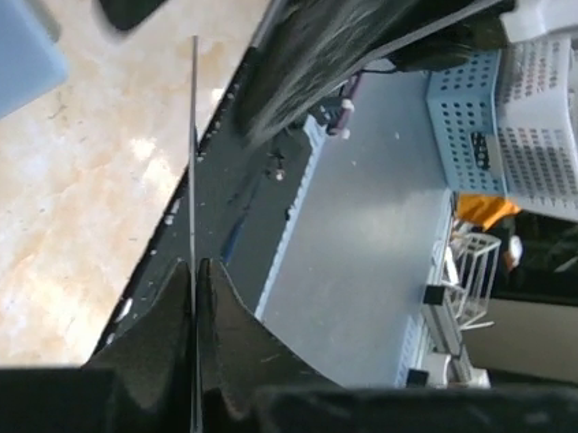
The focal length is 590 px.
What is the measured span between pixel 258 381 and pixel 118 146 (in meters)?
0.237

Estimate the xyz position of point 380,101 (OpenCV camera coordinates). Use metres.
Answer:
(0.095, -0.123, 0.650)

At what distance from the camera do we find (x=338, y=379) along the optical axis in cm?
56.8

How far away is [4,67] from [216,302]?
122 millimetres

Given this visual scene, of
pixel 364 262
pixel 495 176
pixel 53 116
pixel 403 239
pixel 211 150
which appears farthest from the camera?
pixel 495 176

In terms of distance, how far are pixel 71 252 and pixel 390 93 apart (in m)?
0.485

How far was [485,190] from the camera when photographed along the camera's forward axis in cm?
90.8

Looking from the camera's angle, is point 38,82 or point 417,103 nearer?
point 38,82

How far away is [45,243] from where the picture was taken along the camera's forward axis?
251 millimetres

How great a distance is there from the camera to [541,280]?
474.4 centimetres

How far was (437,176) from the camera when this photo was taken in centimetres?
88.6

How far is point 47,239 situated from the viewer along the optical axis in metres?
0.252

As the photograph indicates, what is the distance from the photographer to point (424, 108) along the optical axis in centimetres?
80.1

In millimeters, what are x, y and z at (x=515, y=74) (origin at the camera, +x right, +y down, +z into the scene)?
(286, -183, 801)

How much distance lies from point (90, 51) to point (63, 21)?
0.020m

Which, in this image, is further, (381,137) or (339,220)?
(381,137)

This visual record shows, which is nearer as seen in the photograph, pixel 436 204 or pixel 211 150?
pixel 211 150

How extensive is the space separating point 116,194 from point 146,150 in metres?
0.033

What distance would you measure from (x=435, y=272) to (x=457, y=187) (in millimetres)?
135

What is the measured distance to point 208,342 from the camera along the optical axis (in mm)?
92

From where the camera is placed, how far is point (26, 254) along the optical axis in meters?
0.242

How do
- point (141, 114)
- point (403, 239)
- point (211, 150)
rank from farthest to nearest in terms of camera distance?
point (403, 239), point (211, 150), point (141, 114)

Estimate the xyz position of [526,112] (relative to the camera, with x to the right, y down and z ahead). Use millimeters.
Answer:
(284, -127, 761)
